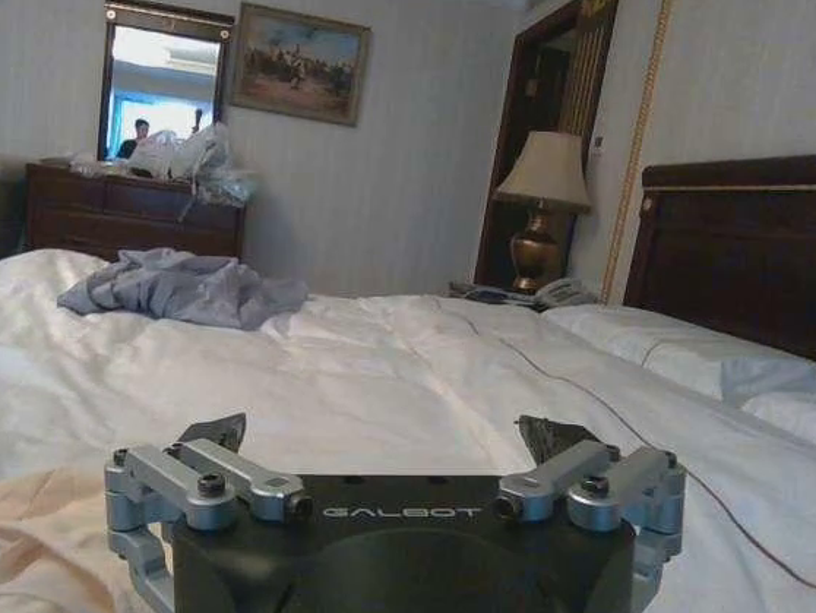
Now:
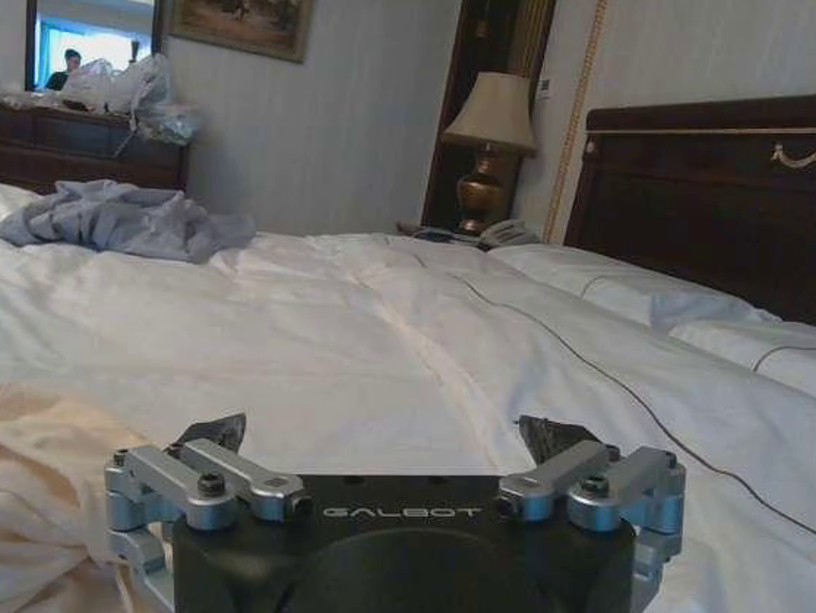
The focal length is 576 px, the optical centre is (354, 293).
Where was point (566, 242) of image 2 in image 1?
[626, 302]
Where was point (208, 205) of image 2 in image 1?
[261, 269]
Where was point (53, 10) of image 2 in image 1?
[126, 84]
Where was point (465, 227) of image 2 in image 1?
[519, 285]
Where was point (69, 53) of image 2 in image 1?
[139, 122]
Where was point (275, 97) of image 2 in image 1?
[329, 159]
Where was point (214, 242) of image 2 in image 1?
[266, 307]
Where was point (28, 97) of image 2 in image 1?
[100, 166]
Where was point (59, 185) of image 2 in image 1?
[121, 253]
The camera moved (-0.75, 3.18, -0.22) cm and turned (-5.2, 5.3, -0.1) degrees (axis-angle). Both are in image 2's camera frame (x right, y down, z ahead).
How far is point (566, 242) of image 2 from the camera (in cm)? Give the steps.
In image 1: (626, 302)
Lens distortion: small
With the camera's turn undone = (626, 302) rotated by (5.2, -5.3, 0.1) degrees = (564, 251)
Disparity in y = 251 - 242 = 9 px, too small to triangulate
Depth ≈ 225.9 cm
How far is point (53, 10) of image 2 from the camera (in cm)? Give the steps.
In image 1: (126, 84)
Lens distortion: small
With the camera's turn undone = (126, 84) rotated by (5.2, -5.3, 0.1) degrees = (52, 11)
Disparity in x = 52 - 53 = -1 px, too small to triangulate
Depth ≈ 317.3 cm
